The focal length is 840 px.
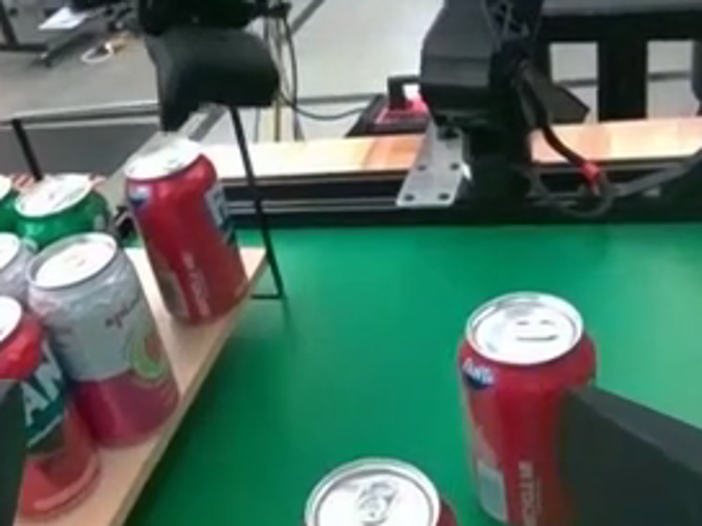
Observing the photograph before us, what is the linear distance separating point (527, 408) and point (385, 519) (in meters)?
0.10

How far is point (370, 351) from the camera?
0.62 metres

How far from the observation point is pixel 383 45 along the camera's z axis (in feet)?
11.09

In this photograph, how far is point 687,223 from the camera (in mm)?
689

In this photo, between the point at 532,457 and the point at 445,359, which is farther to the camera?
the point at 445,359

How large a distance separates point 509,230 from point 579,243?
0.06 metres

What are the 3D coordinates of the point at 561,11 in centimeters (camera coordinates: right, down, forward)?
(21.7, -26.6, 93.1)

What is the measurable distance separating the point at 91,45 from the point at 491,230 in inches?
154.43

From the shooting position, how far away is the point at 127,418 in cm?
49.2

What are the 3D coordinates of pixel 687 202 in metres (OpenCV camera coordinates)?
(0.252, -0.046, 0.686)

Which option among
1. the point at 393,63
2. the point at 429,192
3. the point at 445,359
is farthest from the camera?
the point at 393,63

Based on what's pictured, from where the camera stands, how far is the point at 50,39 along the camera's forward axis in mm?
4191

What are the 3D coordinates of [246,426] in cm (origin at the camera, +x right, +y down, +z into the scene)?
(-7.4, 11.3, 57.3)

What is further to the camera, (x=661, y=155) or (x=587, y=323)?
(x=661, y=155)

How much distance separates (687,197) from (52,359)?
0.49m

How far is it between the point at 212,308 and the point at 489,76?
27.0 centimetres

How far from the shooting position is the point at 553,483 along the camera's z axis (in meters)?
0.44

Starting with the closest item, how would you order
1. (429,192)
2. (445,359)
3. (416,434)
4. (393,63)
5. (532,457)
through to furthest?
1. (532,457)
2. (416,434)
3. (445,359)
4. (429,192)
5. (393,63)

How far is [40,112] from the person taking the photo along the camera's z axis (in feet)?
11.63

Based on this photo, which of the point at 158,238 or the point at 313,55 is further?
the point at 313,55

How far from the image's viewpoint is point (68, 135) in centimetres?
331.4

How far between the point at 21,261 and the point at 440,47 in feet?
1.18

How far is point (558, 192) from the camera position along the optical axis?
29.70 inches
